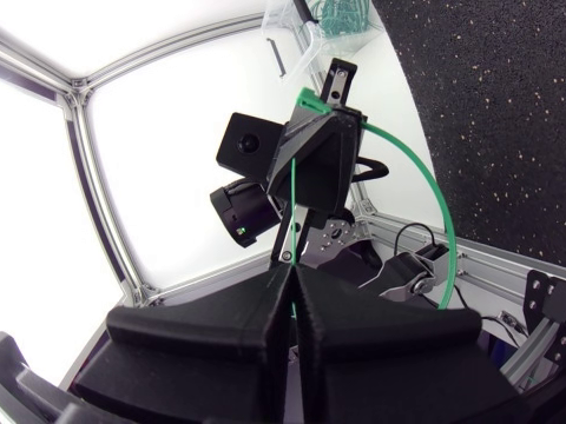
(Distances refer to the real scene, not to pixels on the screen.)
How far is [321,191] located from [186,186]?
65.6cm

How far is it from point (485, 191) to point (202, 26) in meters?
0.835

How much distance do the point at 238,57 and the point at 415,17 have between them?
55.7 centimetres

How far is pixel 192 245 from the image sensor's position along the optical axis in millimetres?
767

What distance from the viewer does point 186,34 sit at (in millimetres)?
636

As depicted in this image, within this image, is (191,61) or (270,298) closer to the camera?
(270,298)

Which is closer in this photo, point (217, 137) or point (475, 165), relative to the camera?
point (475, 165)

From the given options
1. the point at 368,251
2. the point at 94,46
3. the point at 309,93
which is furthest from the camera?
the point at 368,251

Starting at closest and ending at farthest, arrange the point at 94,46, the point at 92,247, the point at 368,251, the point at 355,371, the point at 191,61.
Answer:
the point at 355,371 < the point at 94,46 < the point at 92,247 < the point at 191,61 < the point at 368,251

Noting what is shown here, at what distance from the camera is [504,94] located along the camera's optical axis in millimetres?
235

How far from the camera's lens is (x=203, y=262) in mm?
780

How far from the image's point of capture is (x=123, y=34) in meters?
0.497

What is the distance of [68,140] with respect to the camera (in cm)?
58.4

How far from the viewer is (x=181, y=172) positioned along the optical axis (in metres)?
0.732

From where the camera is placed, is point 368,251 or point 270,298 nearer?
point 270,298

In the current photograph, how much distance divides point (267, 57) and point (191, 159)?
15.33 inches

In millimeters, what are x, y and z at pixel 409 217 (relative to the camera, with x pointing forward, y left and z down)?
(614, -314, 16)

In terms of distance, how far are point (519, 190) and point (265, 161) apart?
0.352m

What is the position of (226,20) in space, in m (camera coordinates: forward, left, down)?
(0.652, 0.180, -0.579)

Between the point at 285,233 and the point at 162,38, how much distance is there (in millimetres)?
767

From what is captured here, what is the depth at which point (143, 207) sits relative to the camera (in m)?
0.723

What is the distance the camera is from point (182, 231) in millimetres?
755

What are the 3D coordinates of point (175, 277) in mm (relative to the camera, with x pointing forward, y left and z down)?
(768, 335, 204)
